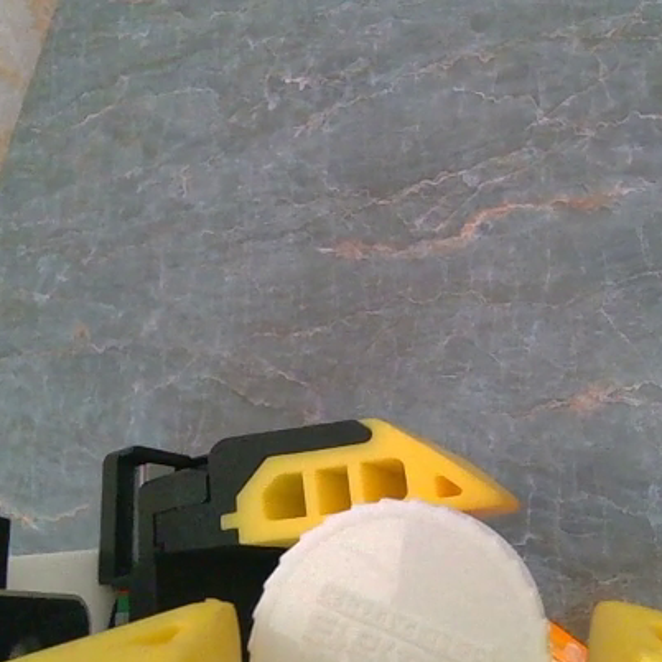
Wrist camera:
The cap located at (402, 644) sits 0.4in from the gripper's fingertips.
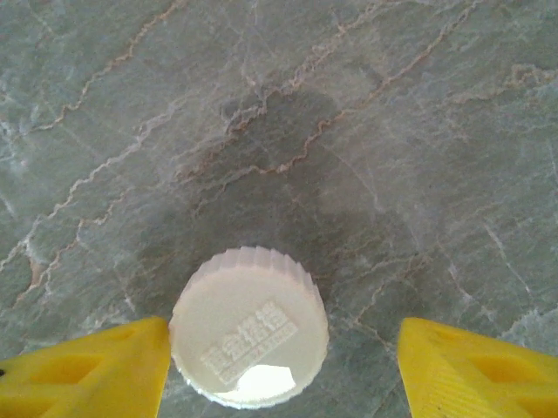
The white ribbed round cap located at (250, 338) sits 0.4in from the gripper's fingertips.
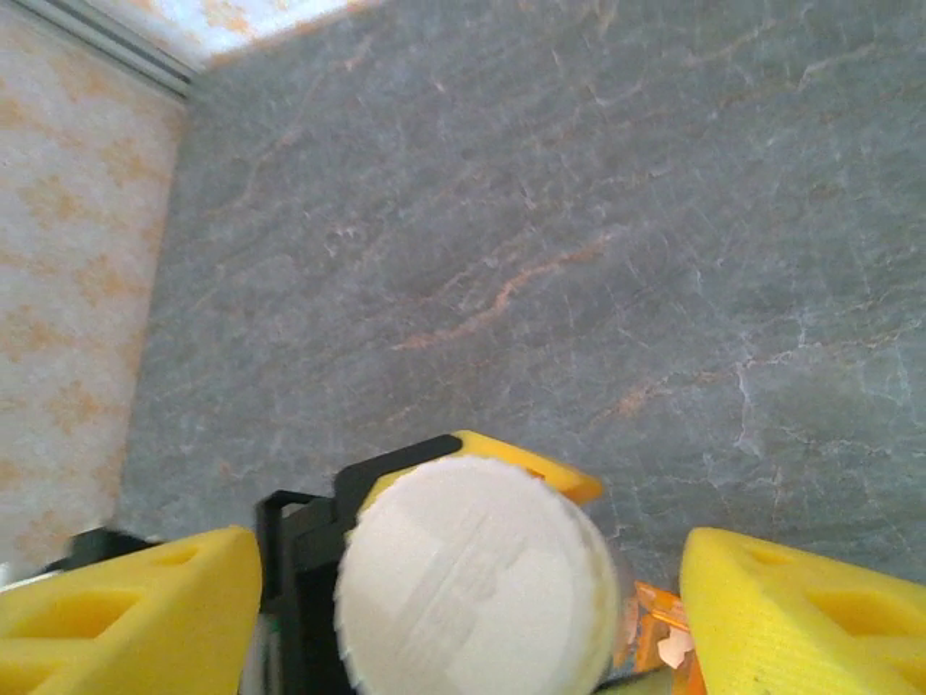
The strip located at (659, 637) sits 10.0in from the gripper's fingertips.
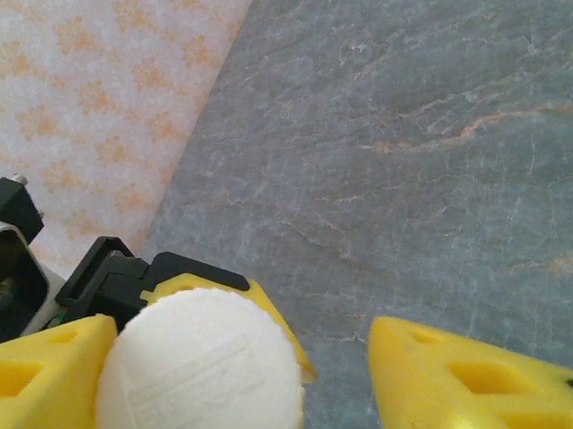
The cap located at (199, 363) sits 0.6in from the gripper's fingertips.
